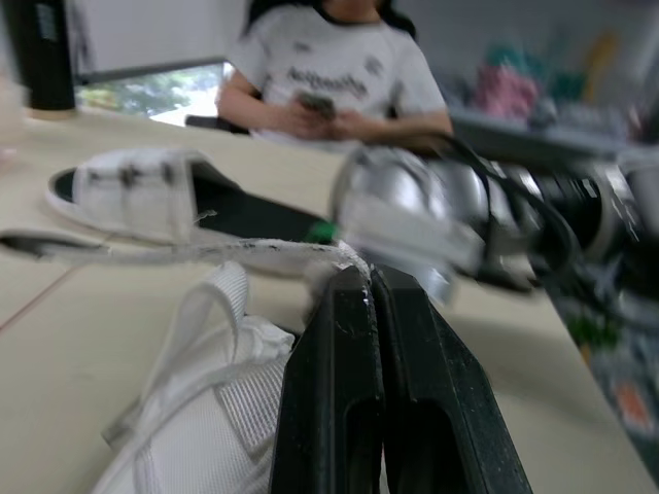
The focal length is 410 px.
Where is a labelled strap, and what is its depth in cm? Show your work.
Position in the image: (136, 192)
Edge pixels: (128, 233), (143, 149)
Span in the image = √((143 − 128)² + (233 − 149)²) = 85 px
Real span ≈ 7.0 cm
Distance = focal length × real span ÷ span in the image = 410 × 7.0 ÷ 85 = 33.8 cm
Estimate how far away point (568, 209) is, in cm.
25.4
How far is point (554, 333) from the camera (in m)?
0.314
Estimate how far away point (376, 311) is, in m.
0.076
